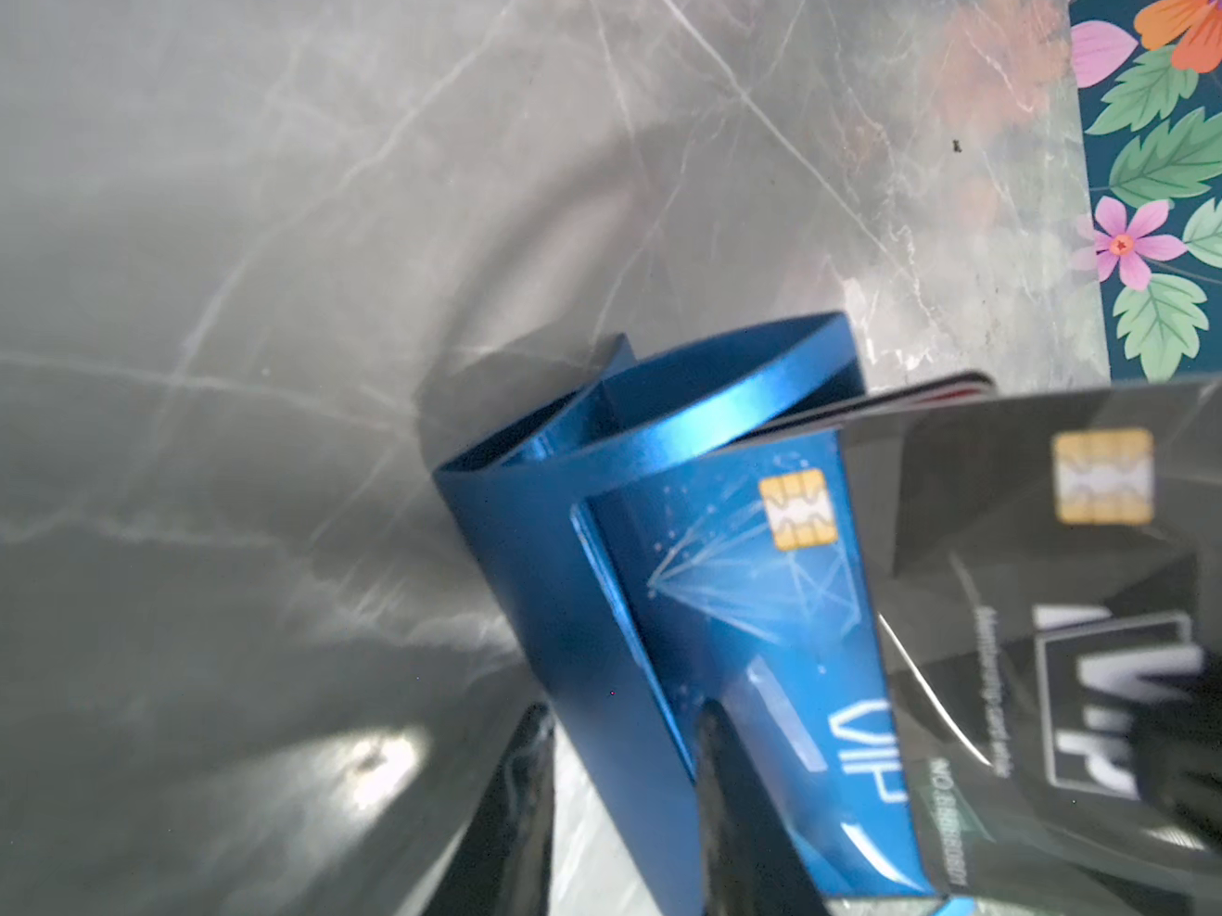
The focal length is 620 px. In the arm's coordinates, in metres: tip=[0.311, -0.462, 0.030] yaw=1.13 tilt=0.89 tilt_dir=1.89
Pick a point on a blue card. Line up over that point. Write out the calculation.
Blue card: pixel (762, 591)
Spot straight below the gripper: (641, 729)
Offset right in the image ≈ 0.001 m
Offset up in the image ≈ 0.023 m
Image right, in the arm's axes = (cos(yaw), sin(yaw)) = (cos(1.13), sin(1.13)) = (0.427, 0.904)
Image up, in the arm's axes = (-sin(yaw), cos(yaw)) = (-0.904, 0.427)
Move = offset right × image right + offset up × image up = 0.001 × (0.427, 0.904) + 0.023 × (-0.904, 0.427) = (-0.020, 0.011) m
Goal = tip + move = (0.311, -0.462) + (-0.020, 0.011) = (0.291, -0.451) m
Distance to move = √((-0.020)² + 0.011²) = 0.023 m
Lined up before the move (within 0.02 m)? 0.023 ≥ 0.02, so no
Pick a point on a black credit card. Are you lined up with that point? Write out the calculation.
Black credit card: pixel (1123, 555)
Spot straight below the gripper: (641, 729)
Offset right in the image ≈ 0.015 m
Offset up in the image ≈ 0.029 m
Image right, in the arm's axes = (cos(yaw), sin(yaw)) = (cos(1.13), sin(1.13)) = (0.427, 0.904)
Image up, in the arm's axes = (-sin(yaw), cos(yaw)) = (-0.904, 0.427)
Move = offset right × image right + offset up × image up = 0.015 × (0.427, 0.904) + 0.029 × (-0.904, 0.427) = (-0.020, 0.026) m
Goal = tip + move = (0.311, -0.462) + (-0.020, 0.026) = (0.291, -0.436) m
Distance to move = √((-0.020)² + 0.026²) = 0.033 m
Lined up (within 0.02 m)? 0.033 ≥ 0.02, so no
